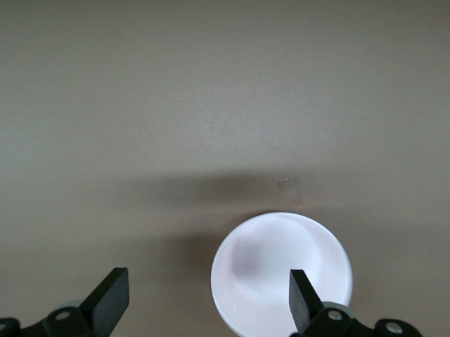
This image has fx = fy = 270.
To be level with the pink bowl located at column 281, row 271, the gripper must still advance 0.104 m.
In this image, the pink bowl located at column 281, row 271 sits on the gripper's right.
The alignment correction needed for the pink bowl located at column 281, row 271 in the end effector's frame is 0.065 m right and 0.047 m down.
